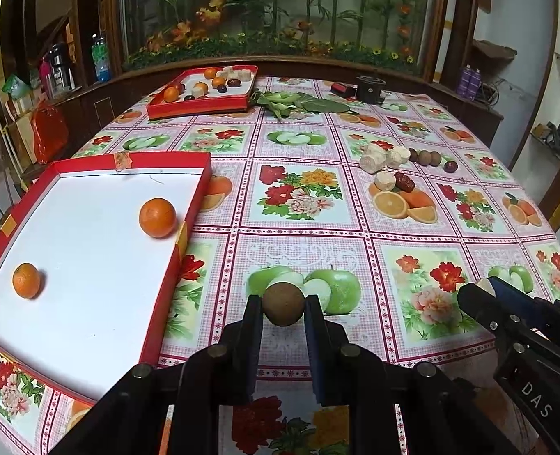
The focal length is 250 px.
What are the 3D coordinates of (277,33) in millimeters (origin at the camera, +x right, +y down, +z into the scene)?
(-15, -1023, 1045)

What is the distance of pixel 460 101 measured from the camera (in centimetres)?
106.1

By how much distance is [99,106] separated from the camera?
105.0 centimetres

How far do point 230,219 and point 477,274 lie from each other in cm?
25.7

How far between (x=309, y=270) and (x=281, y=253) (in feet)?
0.092

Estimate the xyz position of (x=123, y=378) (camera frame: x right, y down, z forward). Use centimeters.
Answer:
(-5.0, 4.7, 5.9)

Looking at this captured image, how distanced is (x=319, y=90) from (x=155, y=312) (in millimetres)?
598

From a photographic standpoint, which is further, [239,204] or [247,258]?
[239,204]

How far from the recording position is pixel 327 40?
107.0cm

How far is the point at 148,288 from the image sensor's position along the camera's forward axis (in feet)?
0.564

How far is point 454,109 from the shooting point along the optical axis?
3.657 ft

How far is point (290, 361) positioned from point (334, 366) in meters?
0.084

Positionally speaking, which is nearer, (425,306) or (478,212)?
(425,306)

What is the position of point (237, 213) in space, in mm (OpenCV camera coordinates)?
(-41, -14, 242)

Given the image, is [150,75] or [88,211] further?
[150,75]

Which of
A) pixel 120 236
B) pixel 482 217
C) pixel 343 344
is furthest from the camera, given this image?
pixel 482 217

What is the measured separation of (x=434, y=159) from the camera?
32.8 cm

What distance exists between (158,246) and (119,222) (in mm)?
63

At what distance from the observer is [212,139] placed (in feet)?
1.154

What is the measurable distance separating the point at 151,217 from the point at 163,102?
1.344 ft

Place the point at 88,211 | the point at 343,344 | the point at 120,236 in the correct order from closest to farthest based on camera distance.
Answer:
the point at 343,344
the point at 120,236
the point at 88,211

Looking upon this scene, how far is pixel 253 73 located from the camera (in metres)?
0.581

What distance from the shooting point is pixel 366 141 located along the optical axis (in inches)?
14.46
